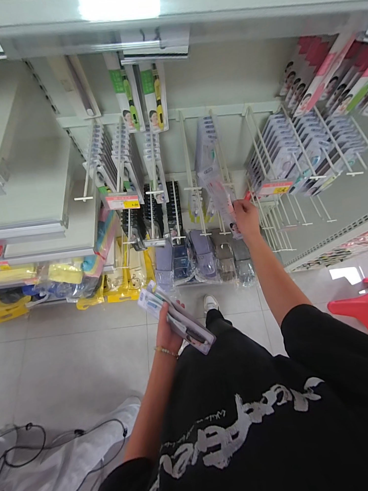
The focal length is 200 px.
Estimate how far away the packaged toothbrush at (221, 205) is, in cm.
57.5
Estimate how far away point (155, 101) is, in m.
0.41
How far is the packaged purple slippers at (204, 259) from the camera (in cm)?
133.5
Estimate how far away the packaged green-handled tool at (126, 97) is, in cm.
41.3
